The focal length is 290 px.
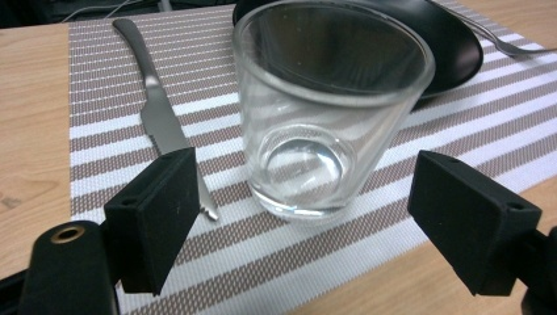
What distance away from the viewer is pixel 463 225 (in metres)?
0.08

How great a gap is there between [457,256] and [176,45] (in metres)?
0.26

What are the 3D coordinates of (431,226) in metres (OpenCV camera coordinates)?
(0.048, 0.022, 0.090)

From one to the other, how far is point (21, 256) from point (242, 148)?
0.388 feet

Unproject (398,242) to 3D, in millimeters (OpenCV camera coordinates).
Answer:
(62, 44, 147)

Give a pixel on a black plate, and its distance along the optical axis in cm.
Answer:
(447, 40), 25.4 cm

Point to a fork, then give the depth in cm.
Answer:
(507, 49), 29.0 cm

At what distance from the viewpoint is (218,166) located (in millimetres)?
169

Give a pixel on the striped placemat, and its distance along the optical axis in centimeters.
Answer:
(459, 112), 21.9 centimeters

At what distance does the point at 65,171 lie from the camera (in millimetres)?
161

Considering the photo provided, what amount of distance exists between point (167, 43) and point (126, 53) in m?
0.04

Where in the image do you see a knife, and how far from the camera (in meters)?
[158, 112], 0.190 meters

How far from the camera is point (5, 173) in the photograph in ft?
0.52

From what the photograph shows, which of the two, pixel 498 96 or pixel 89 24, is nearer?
pixel 498 96

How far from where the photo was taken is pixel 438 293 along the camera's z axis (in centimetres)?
13.2

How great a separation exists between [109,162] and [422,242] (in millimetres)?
180

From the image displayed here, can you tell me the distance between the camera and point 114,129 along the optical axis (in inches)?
7.19

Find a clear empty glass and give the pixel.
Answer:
(321,112)

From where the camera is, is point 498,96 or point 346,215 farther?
point 498,96

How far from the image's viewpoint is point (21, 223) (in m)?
0.14

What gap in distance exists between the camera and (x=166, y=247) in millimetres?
77

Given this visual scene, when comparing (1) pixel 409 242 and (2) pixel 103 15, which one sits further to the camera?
(2) pixel 103 15
